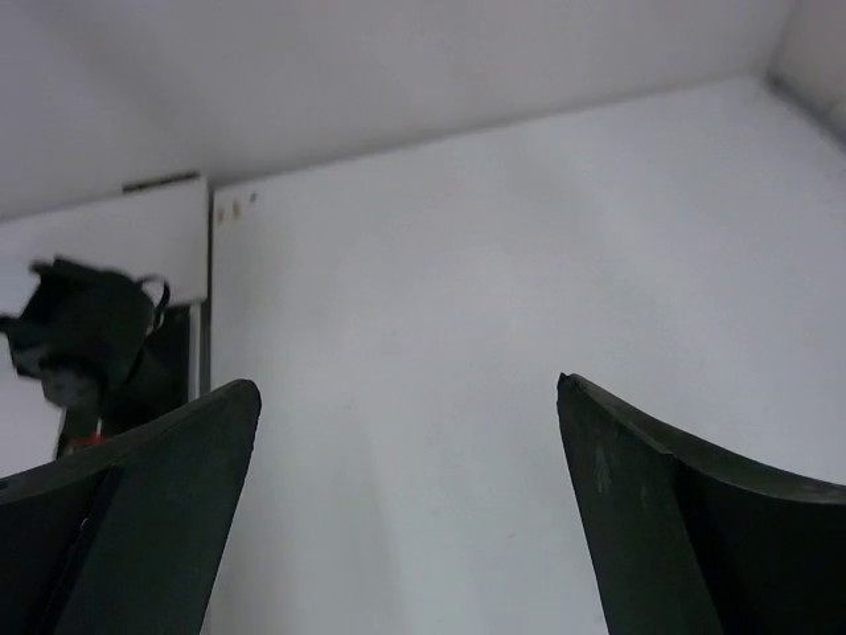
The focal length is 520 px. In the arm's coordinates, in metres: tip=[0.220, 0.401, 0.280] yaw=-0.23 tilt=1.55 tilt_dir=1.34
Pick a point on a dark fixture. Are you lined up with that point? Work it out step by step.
Dark fixture: pixel (83, 332)
Where the gripper would land if it went straight down: (443, 587)
Gap right in the picture ≈ -0.221 m
Gap up in the picture ≈ 0.125 m
Picture right, in the arm's axes = (cos(yaw), sin(yaw)) = (cos(-0.23), sin(-0.23)) = (0.974, -0.228)
Picture up, in the arm's axes = (-sin(yaw), cos(yaw)) = (0.228, 0.974)
Move = gap right × picture right + gap up × picture up = -0.221 × (0.974, -0.228) + 0.125 × (0.228, 0.974) = (-0.187, 0.172) m
Goal = tip + move = (0.220, 0.401) + (-0.187, 0.172) = (0.033, 0.573) m
Length of the move = √((-0.187)² + 0.172²) = 0.254 m
Lined up (within 0.02 m)? 0.254 ≥ 0.02, so no
